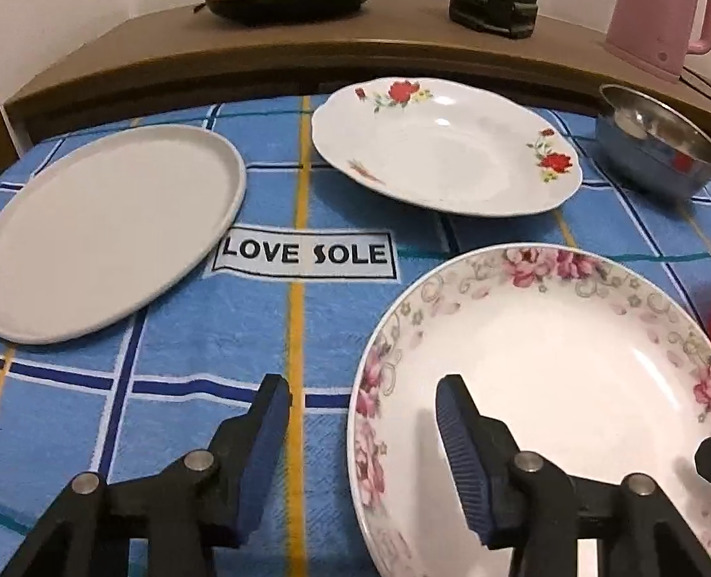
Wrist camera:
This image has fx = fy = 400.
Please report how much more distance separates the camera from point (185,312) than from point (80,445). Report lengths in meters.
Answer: 0.047 metres more distance.
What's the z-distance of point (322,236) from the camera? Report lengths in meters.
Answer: Estimated at 0.207 metres.
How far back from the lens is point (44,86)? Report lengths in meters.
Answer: That's 0.300 metres.
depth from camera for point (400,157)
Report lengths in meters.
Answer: About 0.254 metres from the camera.
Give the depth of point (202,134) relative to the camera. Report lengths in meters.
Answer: Depth: 0.263 metres.
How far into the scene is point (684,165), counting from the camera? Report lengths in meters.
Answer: Roughly 0.207 metres.
